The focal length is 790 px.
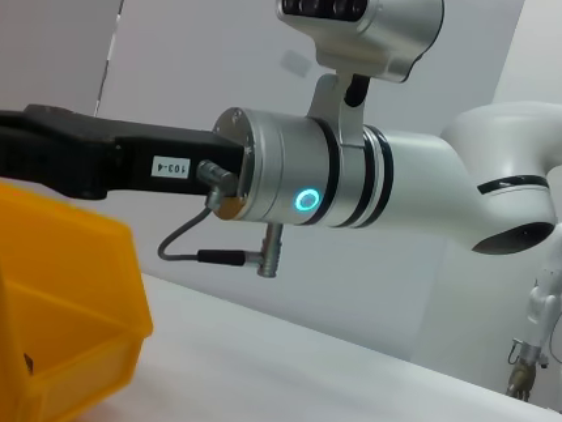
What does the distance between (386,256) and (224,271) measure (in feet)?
0.572

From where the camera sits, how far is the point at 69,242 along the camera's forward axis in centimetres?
50.5

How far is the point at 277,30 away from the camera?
817 millimetres

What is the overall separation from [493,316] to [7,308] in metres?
2.174

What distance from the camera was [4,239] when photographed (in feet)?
1.688

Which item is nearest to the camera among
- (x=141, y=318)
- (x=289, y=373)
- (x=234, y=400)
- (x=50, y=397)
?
(x=50, y=397)

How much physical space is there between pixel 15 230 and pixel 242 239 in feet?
1.182

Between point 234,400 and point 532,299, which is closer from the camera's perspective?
point 234,400

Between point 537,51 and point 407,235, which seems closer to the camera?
point 407,235

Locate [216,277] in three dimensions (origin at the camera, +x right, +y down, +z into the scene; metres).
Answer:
(-0.070, 0.072, 0.859)

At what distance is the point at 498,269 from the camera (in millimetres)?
2377

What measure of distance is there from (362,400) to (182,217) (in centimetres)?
30.0

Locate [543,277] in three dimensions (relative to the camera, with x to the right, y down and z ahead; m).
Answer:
(0.731, 0.186, 2.214)

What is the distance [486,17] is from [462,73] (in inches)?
2.29

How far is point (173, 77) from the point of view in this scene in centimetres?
83.9

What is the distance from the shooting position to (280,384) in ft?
2.123

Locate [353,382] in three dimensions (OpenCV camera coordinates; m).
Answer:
(0.064, 0.152, 0.704)

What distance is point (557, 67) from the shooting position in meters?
2.285

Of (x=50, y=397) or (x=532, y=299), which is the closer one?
(x=50, y=397)

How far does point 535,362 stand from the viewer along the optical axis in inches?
88.60

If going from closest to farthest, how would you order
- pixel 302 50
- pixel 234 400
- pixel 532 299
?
pixel 234 400 → pixel 302 50 → pixel 532 299

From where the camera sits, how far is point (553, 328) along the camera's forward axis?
2.190m

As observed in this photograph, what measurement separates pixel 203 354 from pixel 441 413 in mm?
211
